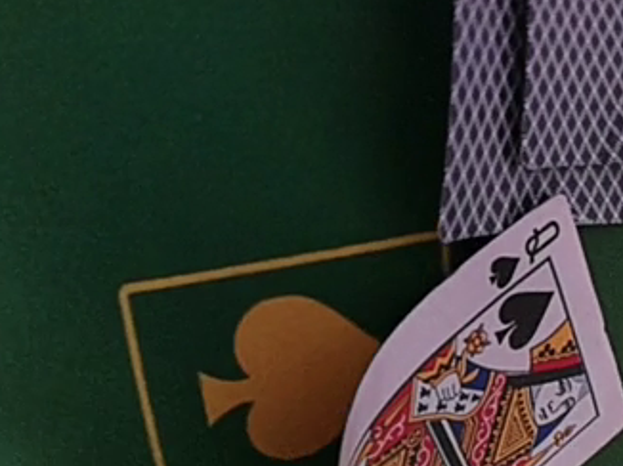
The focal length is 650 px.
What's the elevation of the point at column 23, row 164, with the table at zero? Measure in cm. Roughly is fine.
0

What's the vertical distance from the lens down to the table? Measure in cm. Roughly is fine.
10

